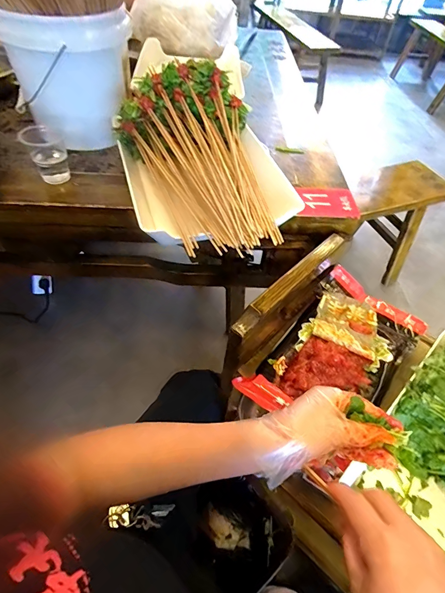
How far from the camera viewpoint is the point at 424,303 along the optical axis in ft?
4.407

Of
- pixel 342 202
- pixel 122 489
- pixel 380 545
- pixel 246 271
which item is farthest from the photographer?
pixel 246 271

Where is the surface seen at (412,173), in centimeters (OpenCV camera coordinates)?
(74.3, -47.6, 131.1)

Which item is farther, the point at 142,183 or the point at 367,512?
the point at 142,183

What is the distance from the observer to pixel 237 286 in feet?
2.326

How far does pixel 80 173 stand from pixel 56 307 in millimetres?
1018

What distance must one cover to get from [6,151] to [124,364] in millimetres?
763

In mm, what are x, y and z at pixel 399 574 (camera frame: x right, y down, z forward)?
(116, 181, 213)

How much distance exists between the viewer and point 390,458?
1.021ft

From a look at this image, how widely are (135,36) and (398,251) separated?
1.203 m

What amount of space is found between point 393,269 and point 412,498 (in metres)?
1.172

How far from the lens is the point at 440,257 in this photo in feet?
5.184

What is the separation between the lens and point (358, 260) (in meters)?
1.535

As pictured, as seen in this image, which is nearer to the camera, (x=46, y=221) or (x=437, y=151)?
(x=46, y=221)

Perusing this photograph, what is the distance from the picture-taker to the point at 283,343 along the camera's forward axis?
52.2 centimetres

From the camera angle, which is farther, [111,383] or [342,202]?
[111,383]

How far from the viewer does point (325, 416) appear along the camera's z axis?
0.314 meters

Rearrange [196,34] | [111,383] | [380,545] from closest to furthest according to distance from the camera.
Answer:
[380,545]
[196,34]
[111,383]

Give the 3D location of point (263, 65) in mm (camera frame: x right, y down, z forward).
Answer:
(123, -678, 1017)

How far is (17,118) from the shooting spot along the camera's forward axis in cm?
81.3

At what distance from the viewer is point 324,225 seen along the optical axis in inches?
23.07

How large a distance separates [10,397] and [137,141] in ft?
3.786

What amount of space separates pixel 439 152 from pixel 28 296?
8.529 ft
